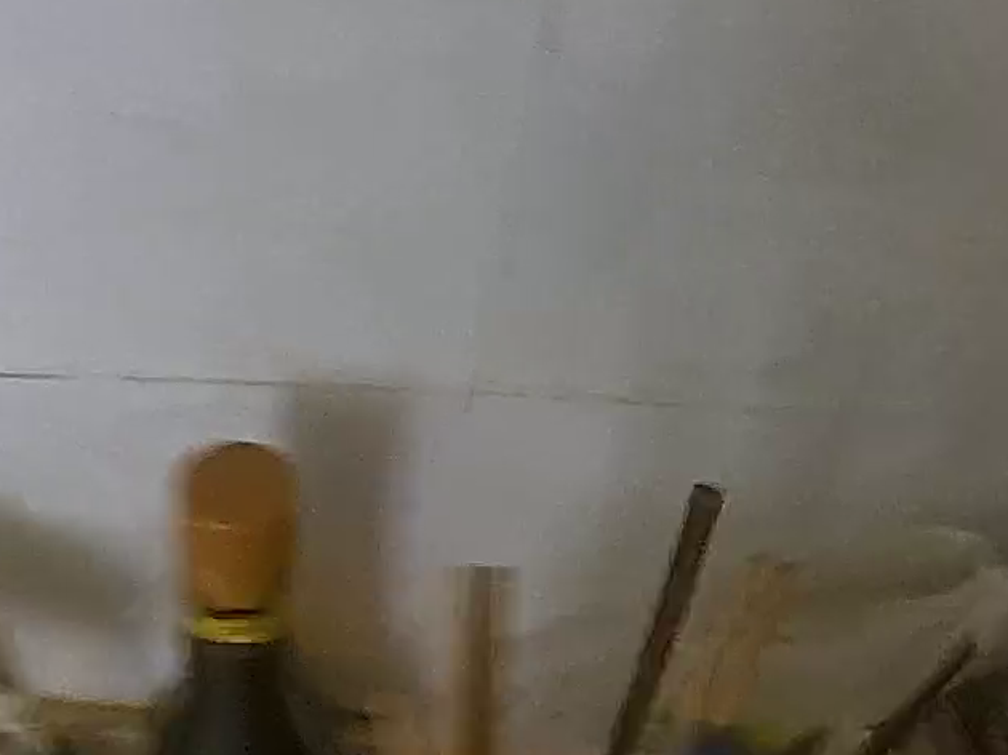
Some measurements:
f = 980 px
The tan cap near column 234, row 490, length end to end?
Estimated 4 cm.
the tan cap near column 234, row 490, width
Probably around 3 cm.
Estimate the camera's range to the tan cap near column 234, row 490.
Approximately 24 cm.
